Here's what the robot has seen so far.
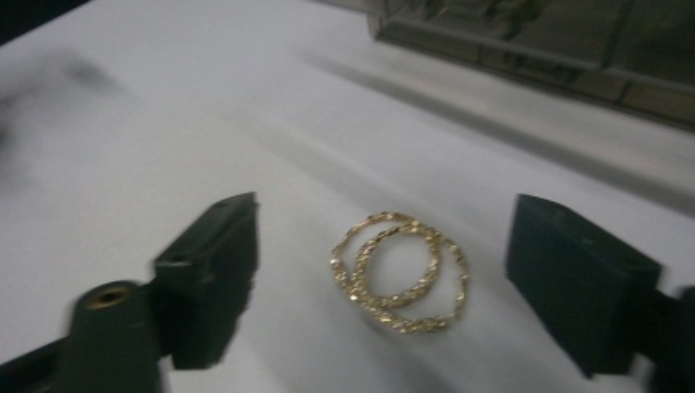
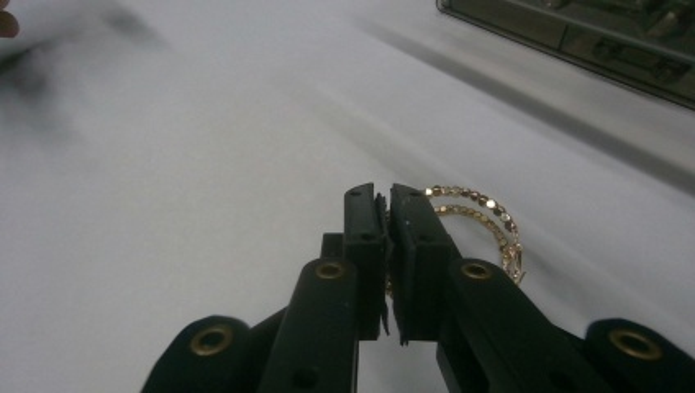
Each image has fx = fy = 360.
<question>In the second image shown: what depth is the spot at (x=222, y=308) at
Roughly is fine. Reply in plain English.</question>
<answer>In camera coordinates, the spot at (x=222, y=308) has a depth of 15 centimetres.</answer>
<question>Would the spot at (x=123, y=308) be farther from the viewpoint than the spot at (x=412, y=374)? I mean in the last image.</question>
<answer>Yes.</answer>
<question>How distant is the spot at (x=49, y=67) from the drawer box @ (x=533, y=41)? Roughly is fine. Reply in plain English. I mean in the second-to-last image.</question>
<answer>A straight line from the drawer box @ (x=533, y=41) to the spot at (x=49, y=67) would be 42 centimetres long.</answer>
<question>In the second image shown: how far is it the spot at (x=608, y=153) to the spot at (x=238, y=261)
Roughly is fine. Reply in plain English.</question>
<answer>The vector from the spot at (x=608, y=153) to the spot at (x=238, y=261) has a length of 17 centimetres.</answer>
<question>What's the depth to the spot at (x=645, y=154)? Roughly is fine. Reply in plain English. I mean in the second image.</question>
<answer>In camera coordinates, the spot at (x=645, y=154) has a depth of 15 centimetres.</answer>
